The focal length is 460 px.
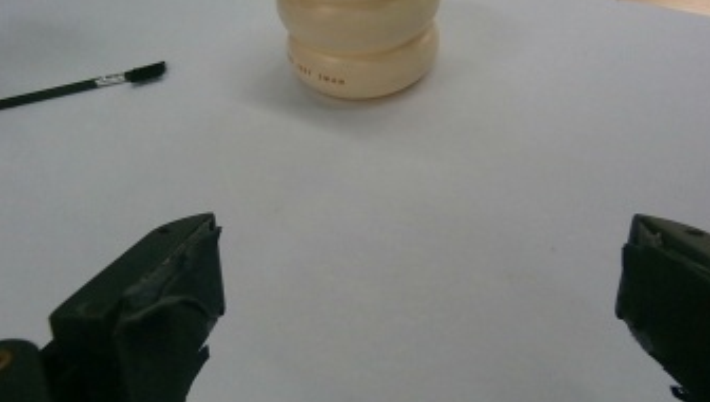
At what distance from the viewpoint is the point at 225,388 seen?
0.618ft

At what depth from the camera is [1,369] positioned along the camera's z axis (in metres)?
0.060

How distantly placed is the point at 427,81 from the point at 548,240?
0.461 feet

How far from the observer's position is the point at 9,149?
30.7 centimetres

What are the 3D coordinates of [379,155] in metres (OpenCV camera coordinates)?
(0.014, -0.026, 0.267)

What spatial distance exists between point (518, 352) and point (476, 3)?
0.288m

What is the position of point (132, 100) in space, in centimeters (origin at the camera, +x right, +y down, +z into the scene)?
(-15.5, -7.0, 32.9)

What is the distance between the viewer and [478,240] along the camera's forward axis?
0.221m

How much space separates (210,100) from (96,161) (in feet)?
0.266

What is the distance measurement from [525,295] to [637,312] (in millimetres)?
119

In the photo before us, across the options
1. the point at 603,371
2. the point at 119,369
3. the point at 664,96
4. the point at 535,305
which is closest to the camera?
the point at 119,369

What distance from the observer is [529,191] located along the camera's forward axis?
0.237m

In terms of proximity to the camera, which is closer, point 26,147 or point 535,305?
point 535,305

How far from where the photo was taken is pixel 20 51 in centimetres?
38.7

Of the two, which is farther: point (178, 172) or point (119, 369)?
point (178, 172)

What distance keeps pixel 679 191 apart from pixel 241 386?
0.758ft

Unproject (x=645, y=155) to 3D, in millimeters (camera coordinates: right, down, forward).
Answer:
(159, -25, 245)

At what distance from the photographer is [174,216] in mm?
254

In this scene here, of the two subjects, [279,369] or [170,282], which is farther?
[279,369]

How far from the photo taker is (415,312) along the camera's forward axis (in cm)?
20.1

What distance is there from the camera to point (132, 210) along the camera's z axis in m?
0.260

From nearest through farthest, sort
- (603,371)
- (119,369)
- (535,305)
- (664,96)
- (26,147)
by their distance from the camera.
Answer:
(119,369) → (603,371) → (535,305) → (664,96) → (26,147)

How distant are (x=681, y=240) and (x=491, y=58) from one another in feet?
0.868
